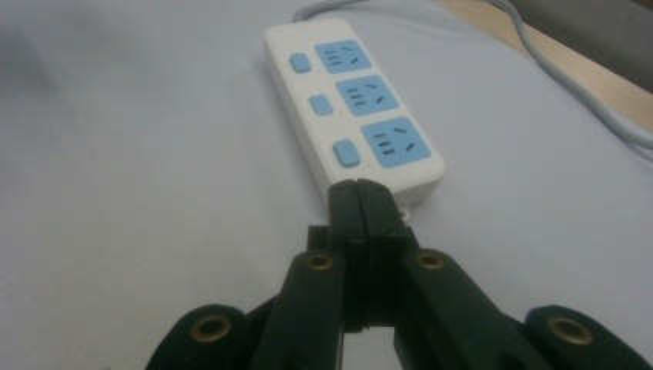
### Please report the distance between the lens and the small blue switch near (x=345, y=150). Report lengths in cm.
roughly 19.6 cm

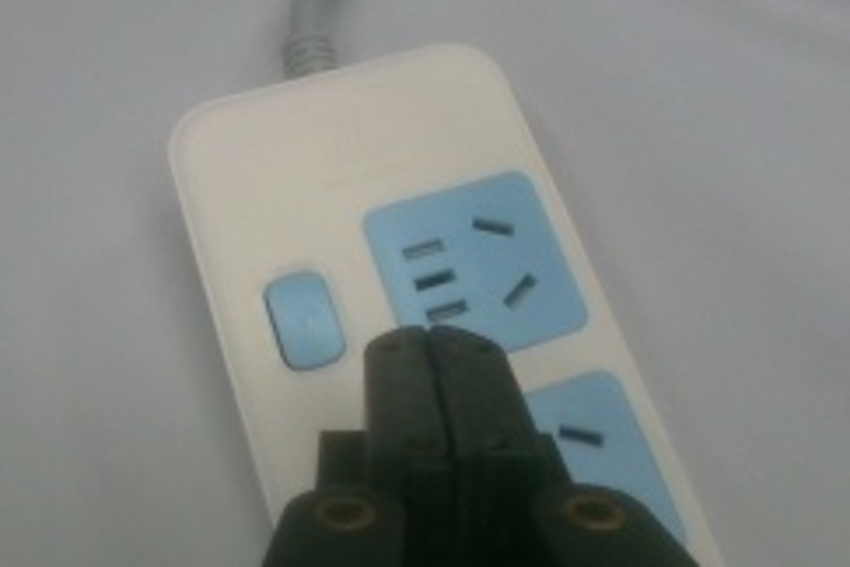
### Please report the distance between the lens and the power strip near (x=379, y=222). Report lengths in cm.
roughly 14.4 cm

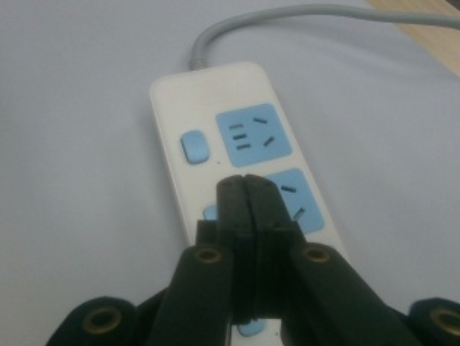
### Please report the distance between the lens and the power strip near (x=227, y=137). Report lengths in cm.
roughly 17.5 cm

